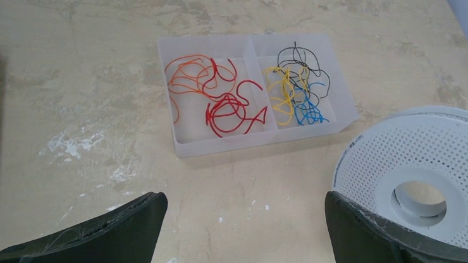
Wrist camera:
For the white perforated plastic spool at (437, 149), what's the left/right correction for the gripper?
18.5 cm to the right
How far to go forward till I'm level with the white perforated plastic spool at (437, 149)?
Approx. 10.0 cm
